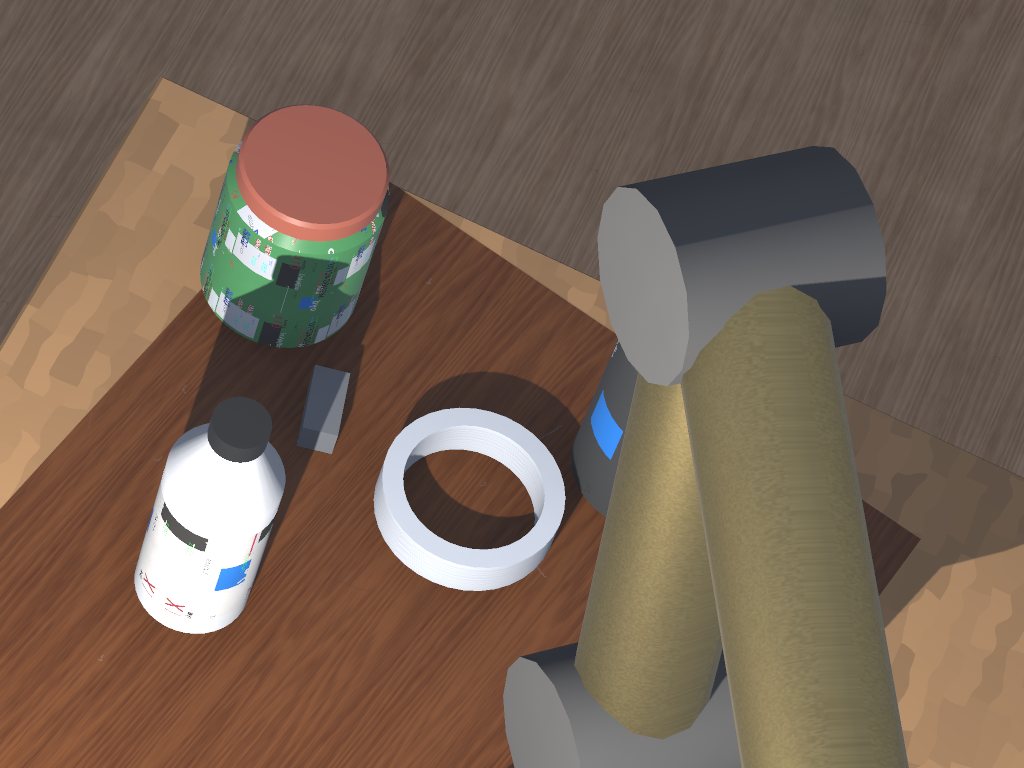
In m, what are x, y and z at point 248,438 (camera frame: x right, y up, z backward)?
(-0.128, -0.026, -2.184)

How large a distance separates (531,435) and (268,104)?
1.204 m

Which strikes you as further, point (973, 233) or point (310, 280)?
point (973, 233)

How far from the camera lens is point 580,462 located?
2.382m

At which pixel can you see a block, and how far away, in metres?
(323,409), 2.369 metres

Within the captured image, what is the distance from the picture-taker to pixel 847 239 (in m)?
1.859

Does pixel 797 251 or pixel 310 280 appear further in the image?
pixel 310 280

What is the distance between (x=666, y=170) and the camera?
11.786 ft

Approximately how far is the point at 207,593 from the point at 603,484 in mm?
232

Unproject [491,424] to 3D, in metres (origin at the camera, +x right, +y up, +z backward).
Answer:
(-0.011, -0.021, -2.380)

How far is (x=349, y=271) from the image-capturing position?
2356 mm

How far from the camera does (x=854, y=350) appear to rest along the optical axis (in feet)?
11.601

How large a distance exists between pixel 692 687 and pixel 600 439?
13.03 inches

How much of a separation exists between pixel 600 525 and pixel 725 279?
566 millimetres

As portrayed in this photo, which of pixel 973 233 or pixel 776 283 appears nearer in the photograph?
pixel 776 283

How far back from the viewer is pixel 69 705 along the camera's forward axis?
2.262m

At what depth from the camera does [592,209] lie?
11.664 feet

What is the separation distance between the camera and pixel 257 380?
239.2 centimetres
